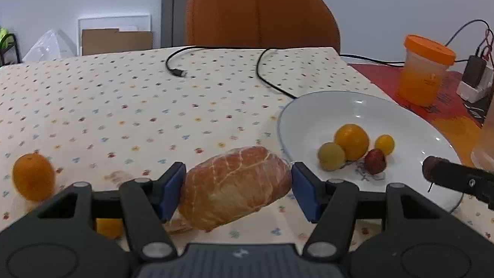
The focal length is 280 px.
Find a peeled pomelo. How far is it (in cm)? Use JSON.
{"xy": [236, 185], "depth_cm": 12.2}
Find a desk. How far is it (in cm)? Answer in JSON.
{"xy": [92, 106], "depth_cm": 32.1}
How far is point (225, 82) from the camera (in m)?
0.41
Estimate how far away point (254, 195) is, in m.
0.12
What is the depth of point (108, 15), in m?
1.50
